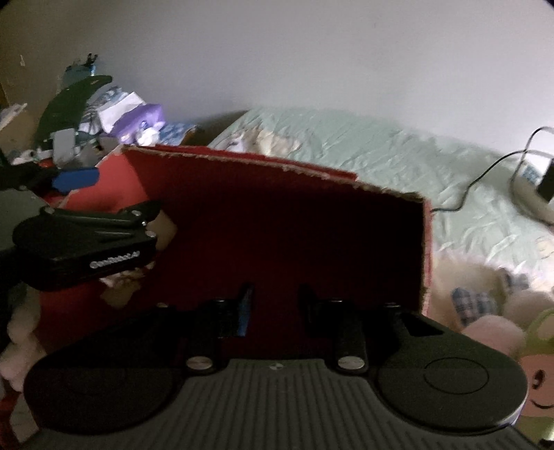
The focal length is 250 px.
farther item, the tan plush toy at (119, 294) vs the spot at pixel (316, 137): spot at pixel (316, 137)
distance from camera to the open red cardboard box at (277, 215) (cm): 21.5
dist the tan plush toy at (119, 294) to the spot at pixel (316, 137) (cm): 39.4
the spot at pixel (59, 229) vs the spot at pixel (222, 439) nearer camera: spot at pixel (222, 439)
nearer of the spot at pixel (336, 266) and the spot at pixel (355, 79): spot at pixel (336, 266)
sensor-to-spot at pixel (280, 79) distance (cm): 48.1
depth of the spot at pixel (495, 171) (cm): 35.0
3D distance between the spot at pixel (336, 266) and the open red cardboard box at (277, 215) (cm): 7.5
